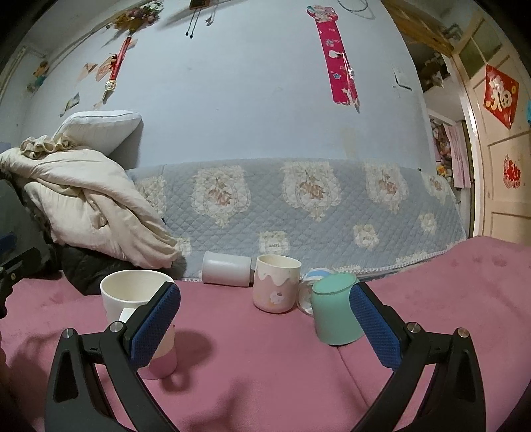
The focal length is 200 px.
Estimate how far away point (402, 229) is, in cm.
58.8
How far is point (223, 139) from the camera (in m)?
0.72
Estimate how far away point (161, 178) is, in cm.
64.9
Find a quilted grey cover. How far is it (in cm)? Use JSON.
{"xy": [315, 206], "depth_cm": 61.8}
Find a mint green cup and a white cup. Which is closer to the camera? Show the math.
Mint green cup: pixel (334, 307), depth ~ 25.7 cm
White cup: pixel (226, 273), depth ~ 44.6 cm
Compare the depths: 25.7 < 44.6
Closer: mint green cup
